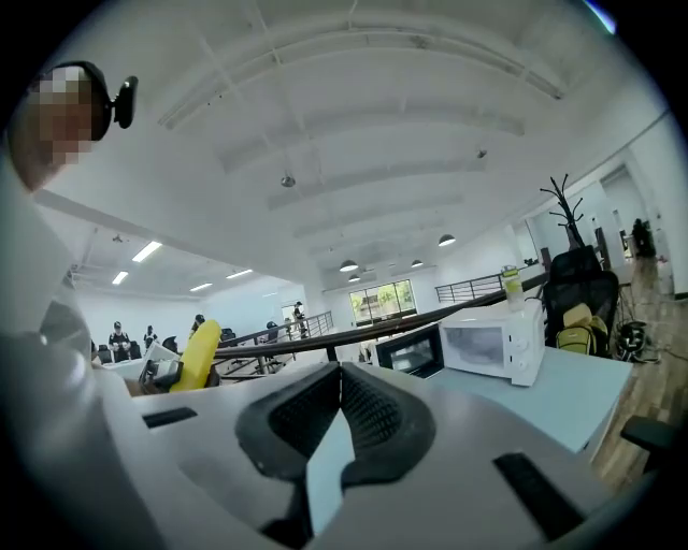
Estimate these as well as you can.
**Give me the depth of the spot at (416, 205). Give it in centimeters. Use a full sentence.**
The z-distance from the camera to the spot at (416, 205) is 421.2 centimeters.

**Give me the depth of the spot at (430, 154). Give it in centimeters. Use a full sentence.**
The z-distance from the camera to the spot at (430, 154) is 252.8 centimeters.

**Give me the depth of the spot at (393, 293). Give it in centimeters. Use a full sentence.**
The z-distance from the camera to the spot at (393, 293) is 632.6 centimeters.

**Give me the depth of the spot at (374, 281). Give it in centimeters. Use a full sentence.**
The z-distance from the camera to the spot at (374, 281) is 643.8 centimeters.

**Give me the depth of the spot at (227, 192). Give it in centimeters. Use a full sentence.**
The z-distance from the camera to the spot at (227, 192) is 240.6 centimeters.

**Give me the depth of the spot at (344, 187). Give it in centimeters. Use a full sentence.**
The z-distance from the camera to the spot at (344, 187) is 323.7 centimeters.

